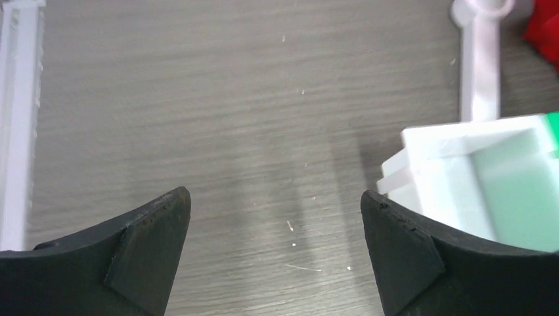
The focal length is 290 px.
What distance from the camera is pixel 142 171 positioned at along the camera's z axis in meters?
0.284

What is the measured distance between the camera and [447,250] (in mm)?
73

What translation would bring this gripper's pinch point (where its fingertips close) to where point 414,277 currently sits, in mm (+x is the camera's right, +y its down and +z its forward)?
(46, 20, -59)

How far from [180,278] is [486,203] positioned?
307 millimetres

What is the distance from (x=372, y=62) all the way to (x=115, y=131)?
0.961 feet

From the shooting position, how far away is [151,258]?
0.104 meters

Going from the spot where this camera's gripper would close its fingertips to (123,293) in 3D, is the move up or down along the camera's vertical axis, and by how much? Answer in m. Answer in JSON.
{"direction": "down", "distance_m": 0.023}

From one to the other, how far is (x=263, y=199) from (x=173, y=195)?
0.514ft

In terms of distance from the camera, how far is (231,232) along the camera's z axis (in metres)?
0.272

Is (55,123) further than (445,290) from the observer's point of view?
Yes

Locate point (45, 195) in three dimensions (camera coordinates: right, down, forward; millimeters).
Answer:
(-227, 34, 274)

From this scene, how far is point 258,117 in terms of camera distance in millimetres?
305

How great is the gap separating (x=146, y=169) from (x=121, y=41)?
15.7 cm

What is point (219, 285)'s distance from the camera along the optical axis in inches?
10.21

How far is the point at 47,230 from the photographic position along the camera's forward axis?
265 mm

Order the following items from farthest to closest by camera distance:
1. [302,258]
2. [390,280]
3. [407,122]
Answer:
[407,122] → [302,258] → [390,280]

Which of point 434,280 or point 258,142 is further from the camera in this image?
point 258,142

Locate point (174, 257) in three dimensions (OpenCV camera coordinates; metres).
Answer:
(-0.046, 0.043, 0.126)

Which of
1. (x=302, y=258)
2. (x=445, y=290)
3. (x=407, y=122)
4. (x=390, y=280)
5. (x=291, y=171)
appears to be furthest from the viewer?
(x=407, y=122)

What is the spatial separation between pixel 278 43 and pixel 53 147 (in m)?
0.264

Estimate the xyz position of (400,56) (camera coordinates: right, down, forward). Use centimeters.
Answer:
(14.3, -12.2, 33.4)

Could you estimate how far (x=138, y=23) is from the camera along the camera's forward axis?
0.330m

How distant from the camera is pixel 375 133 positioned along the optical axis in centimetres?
30.6

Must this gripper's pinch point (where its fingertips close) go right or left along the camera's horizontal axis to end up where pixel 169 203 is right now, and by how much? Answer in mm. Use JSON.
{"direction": "left", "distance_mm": 45}

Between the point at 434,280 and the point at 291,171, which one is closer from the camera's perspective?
the point at 434,280

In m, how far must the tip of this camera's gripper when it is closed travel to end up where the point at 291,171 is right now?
0.142

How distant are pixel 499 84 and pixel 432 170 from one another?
14.4 centimetres
